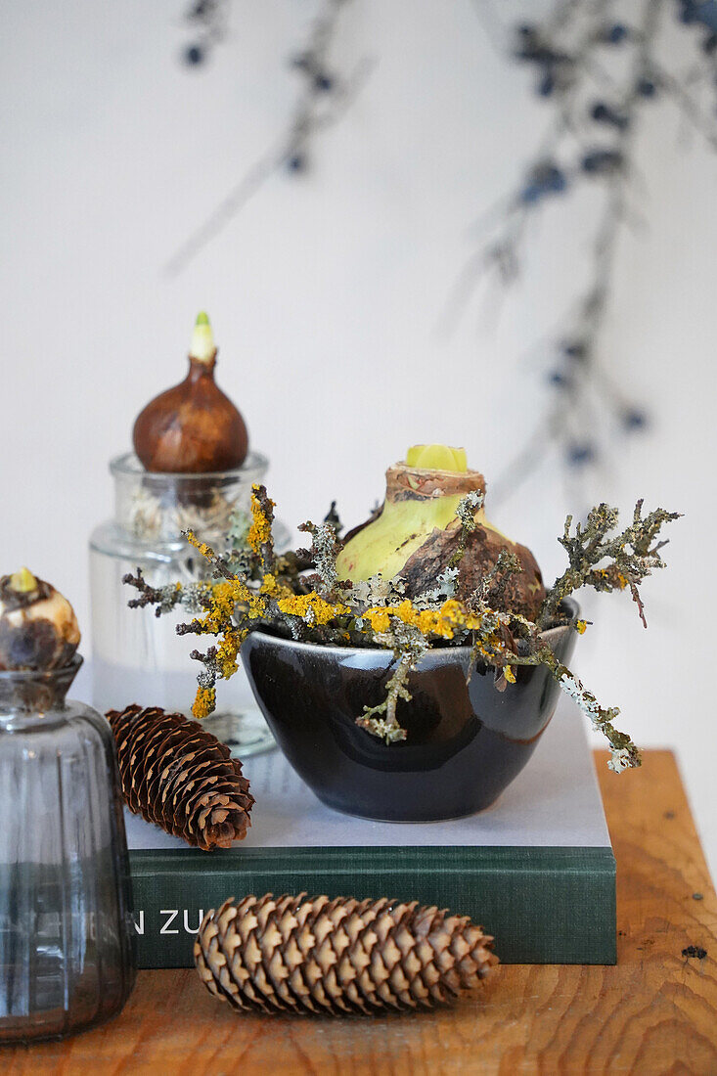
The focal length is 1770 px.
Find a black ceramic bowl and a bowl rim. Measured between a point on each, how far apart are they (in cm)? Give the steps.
Black ceramic bowl: at (435, 725), depth ≈ 70.9 cm
Bowl rim: at (384, 649), depth ≈ 70.9 cm
Difference in the image plane ≈ 3.7 cm
Depth difference = 70.9 - 70.9 = 0.0 cm
Straight-line distance = √(difference in the image plane² + depth difference²) = √(3.7² + 0.0²) = 3.7 cm
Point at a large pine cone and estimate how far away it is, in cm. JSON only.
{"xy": [338, 956], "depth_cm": 64.6}
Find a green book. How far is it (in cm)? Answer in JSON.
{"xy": [428, 864], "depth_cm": 70.5}
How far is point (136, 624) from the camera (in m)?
0.900
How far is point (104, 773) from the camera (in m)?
0.647
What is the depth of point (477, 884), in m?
0.701
